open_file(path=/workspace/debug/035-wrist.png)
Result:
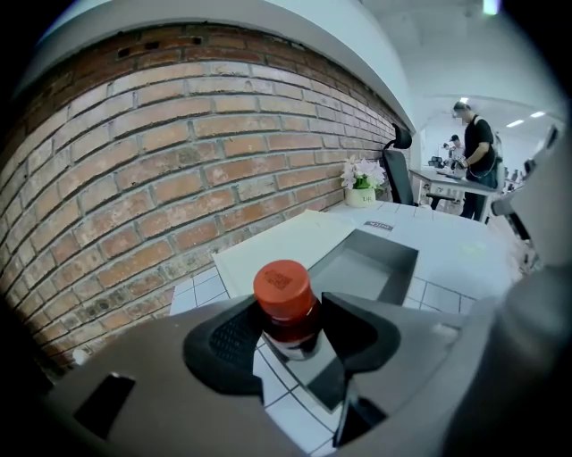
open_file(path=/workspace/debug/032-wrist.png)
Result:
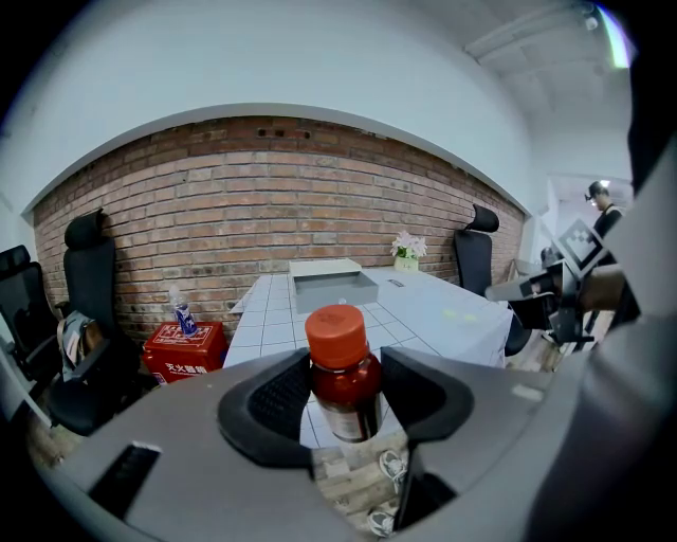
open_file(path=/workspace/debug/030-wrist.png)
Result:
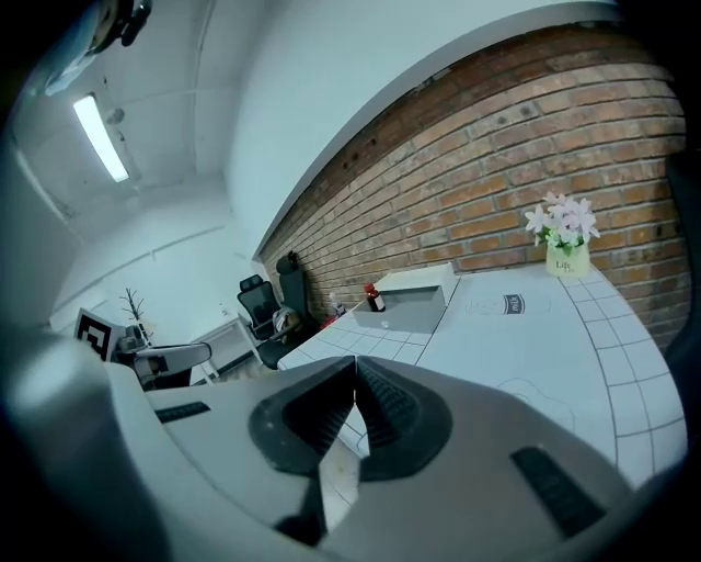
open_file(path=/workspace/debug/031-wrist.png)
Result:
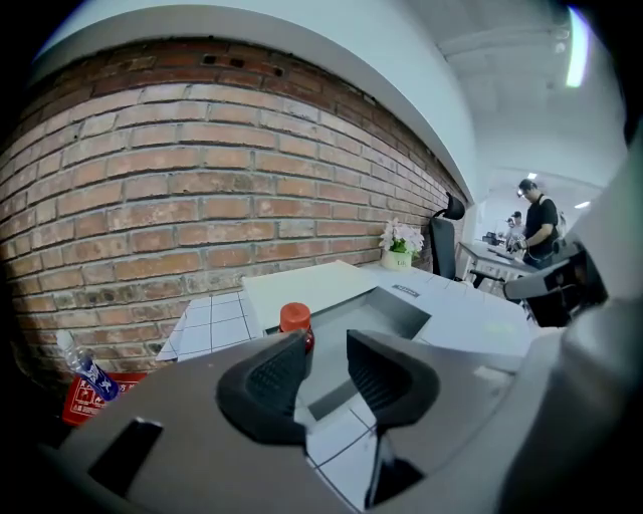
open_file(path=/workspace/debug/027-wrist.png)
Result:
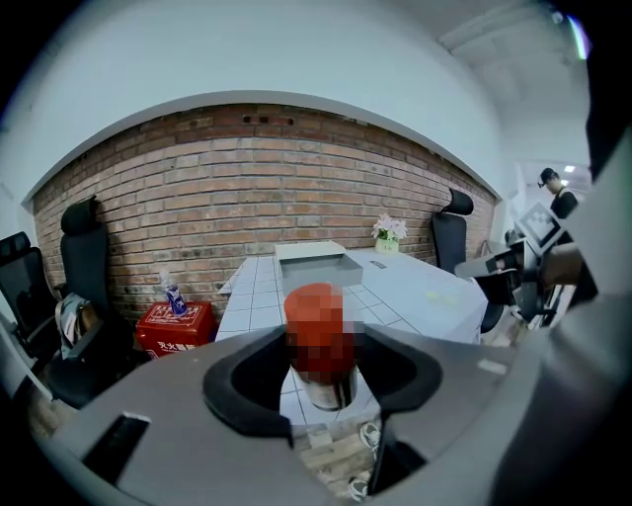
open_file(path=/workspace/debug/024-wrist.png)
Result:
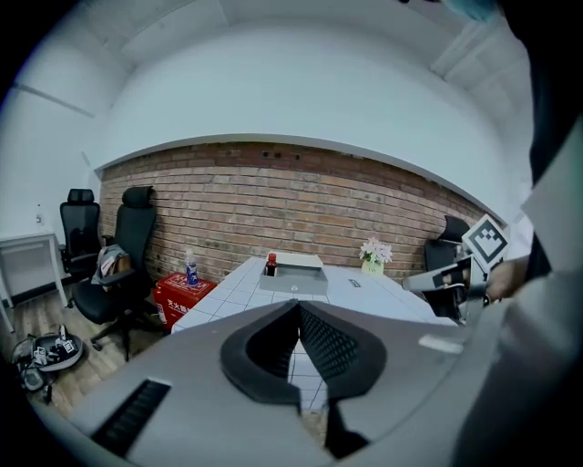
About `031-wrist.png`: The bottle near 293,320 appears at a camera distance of 134 mm.
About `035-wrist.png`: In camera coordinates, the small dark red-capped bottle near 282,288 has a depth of 64 mm.
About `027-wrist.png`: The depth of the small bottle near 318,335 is 79 mm.
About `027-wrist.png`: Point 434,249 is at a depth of 1073 mm.
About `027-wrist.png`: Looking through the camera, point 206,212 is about 556 mm away.
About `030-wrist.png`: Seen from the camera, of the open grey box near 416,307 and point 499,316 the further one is the open grey box near 416,307.
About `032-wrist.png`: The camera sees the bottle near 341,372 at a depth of 87 mm.
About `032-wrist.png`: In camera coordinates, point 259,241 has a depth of 642 mm.
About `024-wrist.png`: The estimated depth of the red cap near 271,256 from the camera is 514 mm.
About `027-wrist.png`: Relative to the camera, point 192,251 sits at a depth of 575 mm.
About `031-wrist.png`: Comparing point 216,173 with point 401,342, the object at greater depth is point 216,173.
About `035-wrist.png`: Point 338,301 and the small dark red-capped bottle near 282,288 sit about 43 mm from each other.
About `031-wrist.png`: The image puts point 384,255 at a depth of 614 mm.
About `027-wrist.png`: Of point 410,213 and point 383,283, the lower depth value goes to point 383,283.
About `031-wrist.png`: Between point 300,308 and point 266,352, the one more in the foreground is point 266,352.
